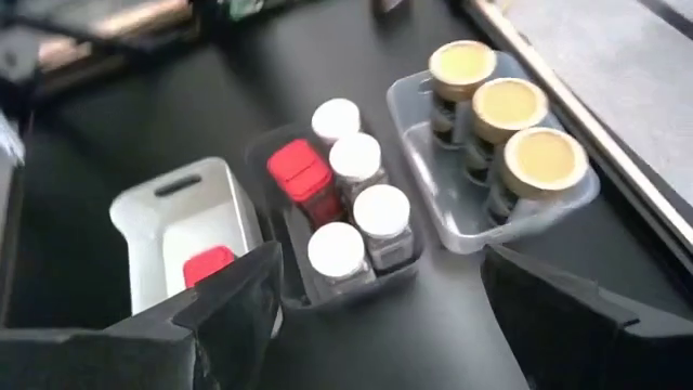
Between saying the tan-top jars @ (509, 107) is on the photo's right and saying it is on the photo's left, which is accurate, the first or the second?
The first
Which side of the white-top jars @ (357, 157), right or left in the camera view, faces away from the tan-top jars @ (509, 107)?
Left
